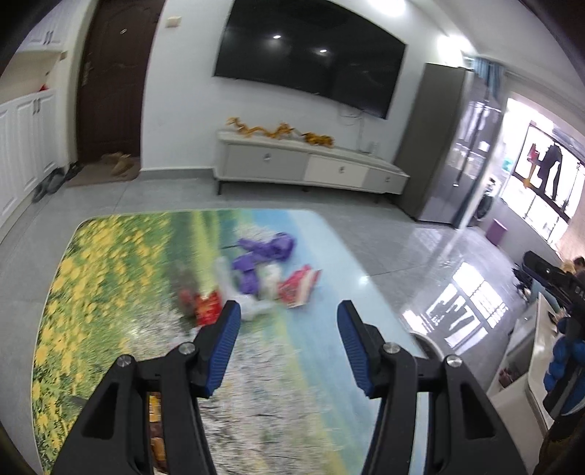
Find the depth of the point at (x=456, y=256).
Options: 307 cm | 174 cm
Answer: 174 cm
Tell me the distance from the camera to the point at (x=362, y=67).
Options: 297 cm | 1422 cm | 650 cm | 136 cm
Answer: 136 cm
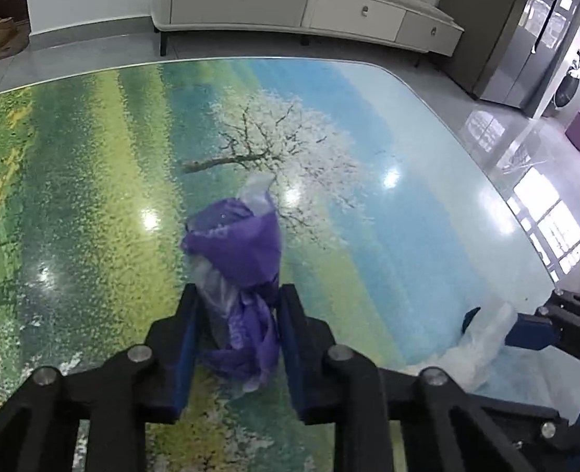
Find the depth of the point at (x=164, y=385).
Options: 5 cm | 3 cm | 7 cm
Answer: 7 cm
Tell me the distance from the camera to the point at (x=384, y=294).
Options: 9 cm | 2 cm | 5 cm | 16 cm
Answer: 16 cm
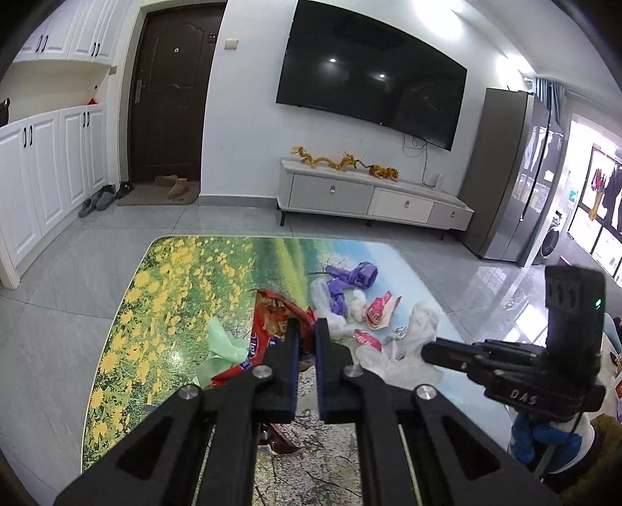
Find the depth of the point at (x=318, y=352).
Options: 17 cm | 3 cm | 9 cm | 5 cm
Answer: 9 cm
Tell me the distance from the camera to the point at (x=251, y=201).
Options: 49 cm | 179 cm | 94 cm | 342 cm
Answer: 179 cm
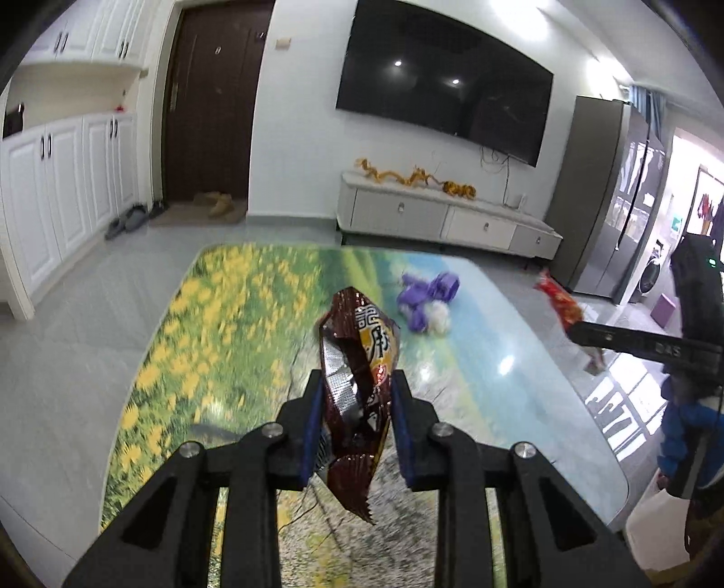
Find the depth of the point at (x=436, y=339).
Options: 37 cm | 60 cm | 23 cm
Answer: 37 cm
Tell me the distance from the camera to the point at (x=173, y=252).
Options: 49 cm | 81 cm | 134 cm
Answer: 134 cm
